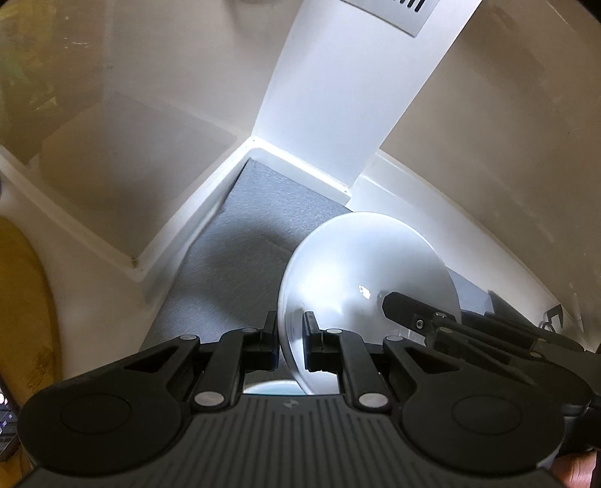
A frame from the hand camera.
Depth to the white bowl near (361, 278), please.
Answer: Around 18.7 cm
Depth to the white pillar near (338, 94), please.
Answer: Around 26.6 cm
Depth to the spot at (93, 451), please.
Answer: Around 3.4 cm
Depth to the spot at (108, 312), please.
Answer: Around 22.4 cm
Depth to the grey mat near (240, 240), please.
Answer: Around 30.5 cm
